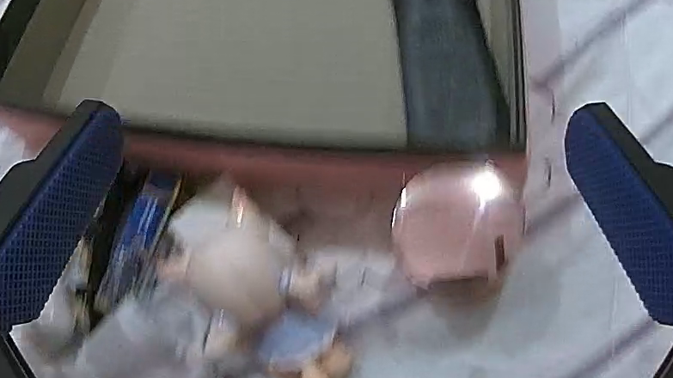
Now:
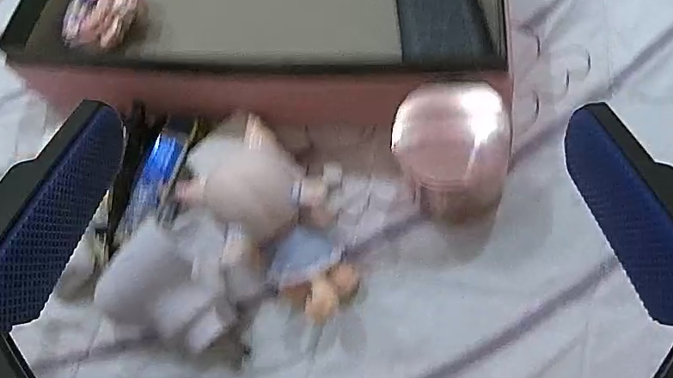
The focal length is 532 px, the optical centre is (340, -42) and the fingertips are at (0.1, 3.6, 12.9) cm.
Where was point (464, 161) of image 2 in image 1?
[470, 251]
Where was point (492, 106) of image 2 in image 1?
[506, 194]
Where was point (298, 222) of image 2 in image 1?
[287, 309]
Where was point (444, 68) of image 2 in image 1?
[454, 149]
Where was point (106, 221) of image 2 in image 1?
[86, 281]
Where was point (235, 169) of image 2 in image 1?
[219, 251]
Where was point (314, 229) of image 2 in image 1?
[304, 315]
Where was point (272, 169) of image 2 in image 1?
[258, 254]
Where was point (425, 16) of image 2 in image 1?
[432, 73]
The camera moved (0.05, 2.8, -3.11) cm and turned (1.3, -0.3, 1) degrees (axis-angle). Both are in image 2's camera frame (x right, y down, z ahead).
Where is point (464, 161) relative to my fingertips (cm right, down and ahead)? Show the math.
In image 1: (470, 251)
Lens distortion: too large to triangulate
Depth by eye ≈ 17.9 cm
Right of the camera ≈ 4.5 cm
Down from the camera ≈ 7.4 cm
From the fingertips = (right, down, depth) − fingertips = (4.5, 7.4, 17.9) − (0.1, 3.6, 12.9) = (4.4, 3.8, 5.0) cm
Between the fingers? no
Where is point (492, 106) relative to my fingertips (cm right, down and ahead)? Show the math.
In image 1: (506, 194)
Lens distortion: too large to triangulate
Depth by eye ≈ 19.2 cm
Right of the camera ≈ 5.8 cm
Down from the camera ≈ 5.7 cm
From the fingertips = (right, down, depth) − fingertips = (5.8, 5.7, 19.2) − (0.1, 3.6, 12.9) = (5.7, 2.1, 6.3) cm
Between the fingers? no
